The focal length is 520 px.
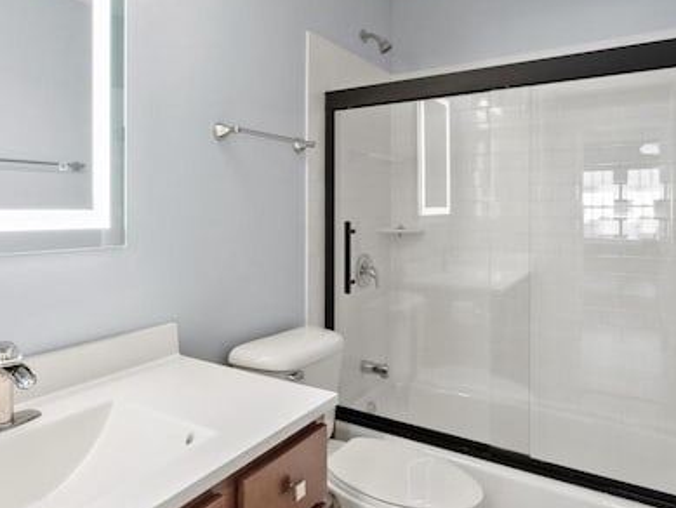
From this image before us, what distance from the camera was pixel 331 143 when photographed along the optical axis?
2221mm

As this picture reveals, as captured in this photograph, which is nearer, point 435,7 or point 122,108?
point 122,108

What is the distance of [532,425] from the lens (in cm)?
224

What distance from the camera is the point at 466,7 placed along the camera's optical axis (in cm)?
264

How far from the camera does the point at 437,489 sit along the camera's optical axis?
5.51ft

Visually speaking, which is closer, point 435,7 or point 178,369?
point 178,369

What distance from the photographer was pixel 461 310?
8.38ft

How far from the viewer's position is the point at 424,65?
2.77 meters

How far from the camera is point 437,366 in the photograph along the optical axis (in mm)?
2596

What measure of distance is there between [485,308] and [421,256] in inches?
14.5

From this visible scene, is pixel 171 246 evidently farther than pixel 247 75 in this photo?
No

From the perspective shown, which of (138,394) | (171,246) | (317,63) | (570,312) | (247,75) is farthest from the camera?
(570,312)

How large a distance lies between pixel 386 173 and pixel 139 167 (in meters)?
1.41

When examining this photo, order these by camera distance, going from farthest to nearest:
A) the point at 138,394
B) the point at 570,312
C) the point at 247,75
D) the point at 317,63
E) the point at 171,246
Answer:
the point at 570,312 > the point at 317,63 > the point at 247,75 > the point at 171,246 > the point at 138,394

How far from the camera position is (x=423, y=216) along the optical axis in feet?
8.55

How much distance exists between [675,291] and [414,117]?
4.25ft

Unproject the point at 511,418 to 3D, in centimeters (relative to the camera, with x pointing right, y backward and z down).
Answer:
(68, -225, 64)

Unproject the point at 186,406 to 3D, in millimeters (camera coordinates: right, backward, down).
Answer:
(-318, -1087, 312)

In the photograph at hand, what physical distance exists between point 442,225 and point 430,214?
0.08 m

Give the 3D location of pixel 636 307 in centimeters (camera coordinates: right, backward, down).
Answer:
(127, -245, 21)

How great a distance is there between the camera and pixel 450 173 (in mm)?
2582

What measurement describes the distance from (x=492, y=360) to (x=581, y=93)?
4.08ft

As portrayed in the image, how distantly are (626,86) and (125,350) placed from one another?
2.28m
